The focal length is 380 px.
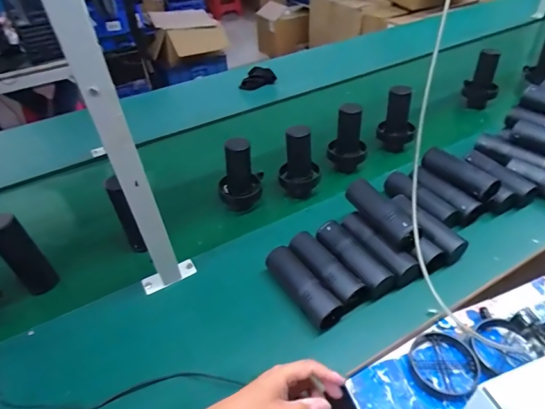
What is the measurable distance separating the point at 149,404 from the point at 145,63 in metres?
2.159

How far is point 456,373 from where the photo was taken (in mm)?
585

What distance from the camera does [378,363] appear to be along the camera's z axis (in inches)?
23.63

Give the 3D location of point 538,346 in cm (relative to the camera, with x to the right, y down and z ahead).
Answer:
(34.9, 18.6, 49.6)

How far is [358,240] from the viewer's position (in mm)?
728

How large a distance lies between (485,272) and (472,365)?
191mm

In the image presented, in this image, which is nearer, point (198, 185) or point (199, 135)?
point (198, 185)

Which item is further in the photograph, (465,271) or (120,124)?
(465,271)

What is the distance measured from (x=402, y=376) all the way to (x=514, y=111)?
0.751 meters

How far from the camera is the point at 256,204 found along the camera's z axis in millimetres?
881

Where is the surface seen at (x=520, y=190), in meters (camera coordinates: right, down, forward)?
(0.529, -0.029, 0.805)

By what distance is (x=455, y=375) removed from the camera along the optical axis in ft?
1.913

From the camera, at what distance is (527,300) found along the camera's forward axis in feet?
2.223

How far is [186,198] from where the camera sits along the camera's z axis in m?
0.913

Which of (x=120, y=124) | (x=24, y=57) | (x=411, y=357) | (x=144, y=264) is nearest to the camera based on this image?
(x=120, y=124)

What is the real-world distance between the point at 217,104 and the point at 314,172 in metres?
0.778

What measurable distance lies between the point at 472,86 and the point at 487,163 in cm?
42.0

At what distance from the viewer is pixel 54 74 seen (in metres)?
1.599

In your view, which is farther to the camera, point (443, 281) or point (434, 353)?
point (443, 281)

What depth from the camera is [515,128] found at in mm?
917

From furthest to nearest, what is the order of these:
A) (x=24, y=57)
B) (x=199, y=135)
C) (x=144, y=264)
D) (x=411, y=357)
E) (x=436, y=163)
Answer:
(x=24, y=57)
(x=199, y=135)
(x=436, y=163)
(x=144, y=264)
(x=411, y=357)

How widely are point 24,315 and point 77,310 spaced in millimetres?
92

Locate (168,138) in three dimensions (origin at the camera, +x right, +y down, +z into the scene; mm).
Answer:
(-312, -198, 1141)
